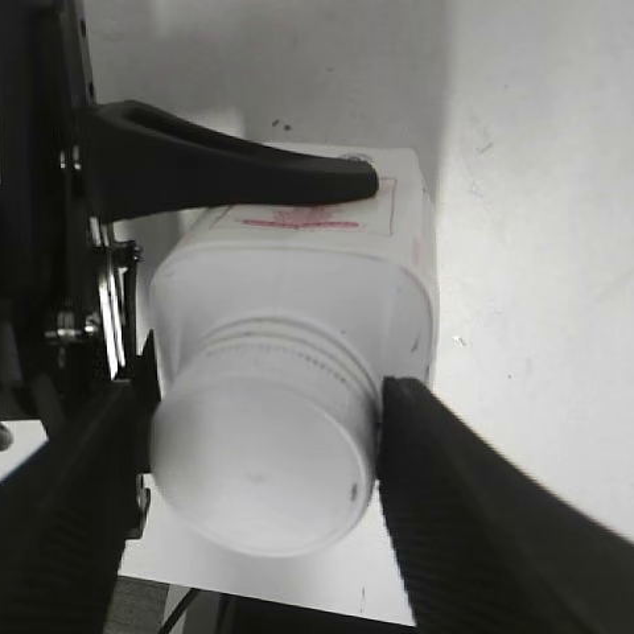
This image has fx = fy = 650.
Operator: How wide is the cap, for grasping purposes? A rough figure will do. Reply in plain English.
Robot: The cap: about 0.04 metres.
